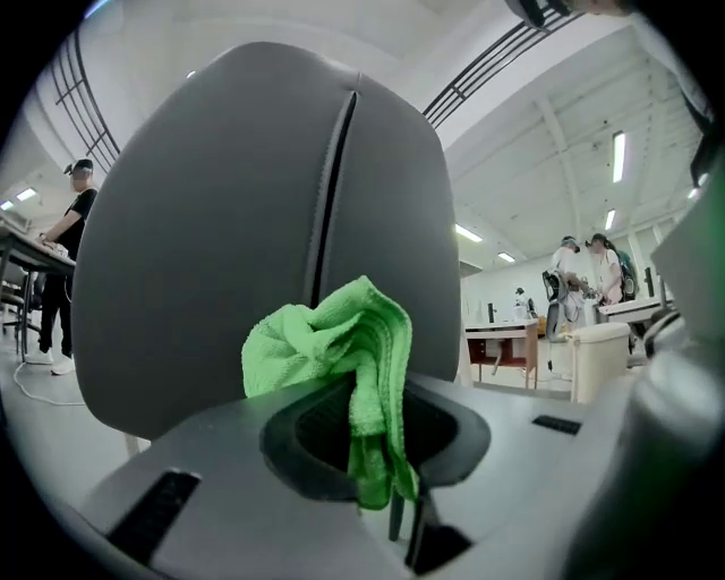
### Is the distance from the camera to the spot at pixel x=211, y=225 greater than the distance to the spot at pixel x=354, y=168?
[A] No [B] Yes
[A]

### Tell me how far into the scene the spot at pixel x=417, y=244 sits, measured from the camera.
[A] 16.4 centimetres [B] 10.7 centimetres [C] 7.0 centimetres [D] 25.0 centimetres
[A]

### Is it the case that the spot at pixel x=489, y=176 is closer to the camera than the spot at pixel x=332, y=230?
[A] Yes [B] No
[B]

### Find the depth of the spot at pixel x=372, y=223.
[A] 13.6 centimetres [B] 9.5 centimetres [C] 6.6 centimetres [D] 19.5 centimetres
[A]

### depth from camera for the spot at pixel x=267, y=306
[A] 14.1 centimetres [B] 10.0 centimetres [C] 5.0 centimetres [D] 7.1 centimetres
[B]

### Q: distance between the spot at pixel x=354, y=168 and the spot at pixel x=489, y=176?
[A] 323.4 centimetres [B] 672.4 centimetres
[A]

